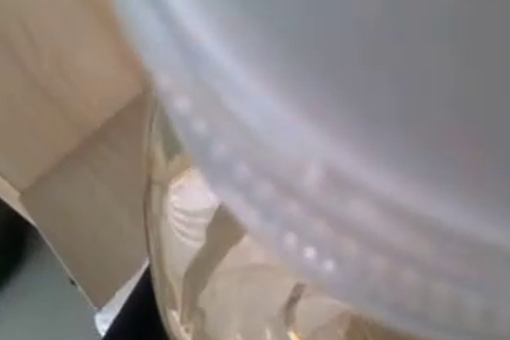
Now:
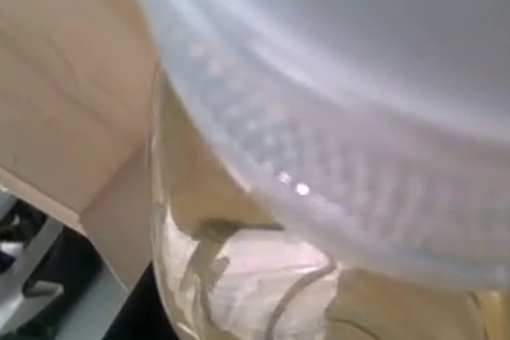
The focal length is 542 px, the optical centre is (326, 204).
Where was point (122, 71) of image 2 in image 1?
[86, 63]
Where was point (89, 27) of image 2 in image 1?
[62, 17]
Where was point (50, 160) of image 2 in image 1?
[1, 136]
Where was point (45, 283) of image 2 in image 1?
out of view
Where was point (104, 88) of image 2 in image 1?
[66, 76]
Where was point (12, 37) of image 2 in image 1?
out of view
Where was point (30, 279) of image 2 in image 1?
out of view
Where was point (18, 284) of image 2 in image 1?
out of view
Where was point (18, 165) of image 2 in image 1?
out of view
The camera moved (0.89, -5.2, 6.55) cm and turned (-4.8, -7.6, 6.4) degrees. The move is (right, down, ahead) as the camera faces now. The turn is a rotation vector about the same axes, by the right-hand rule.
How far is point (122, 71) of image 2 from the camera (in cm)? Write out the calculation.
In image 1: (86, 63)
Lens distortion: small
With the camera's turn undone = (86, 63) rotated by (4.8, 7.6, -6.4) degrees = (147, 45)
Shift in y = 45 - 71 = -26 px
Pixels from centre = 45 - 204 = -159 px
Depth = (focal length × move down - pixels from centre × move ahead) / shift = (542 × (-5.2) - (-159) × 6.55) / (-26) = (-2818.4 - (-1041.45)) / (-26) = -1776.95 / (-26) = 68.3 cm
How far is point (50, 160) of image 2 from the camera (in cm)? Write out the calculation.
In image 1: (1, 136)
Lens distortion: small
With the camera's turn undone = (1, 136) rotated by (4.8, 7.6, -6.4) degrees = (82, 126)
Shift in y = 126 - 160 = -34 px
Pixels from centre = 126 - 204 = -78 px
Depth = (focal length × move down - pixels from centre × move ahead) / shift = (542 × (-5.2) - (-78) × 6.55) / (-34) = (-2818.4 - (-510.9)) / (-34) = -2307.5 / (-34) = 67.9 cm
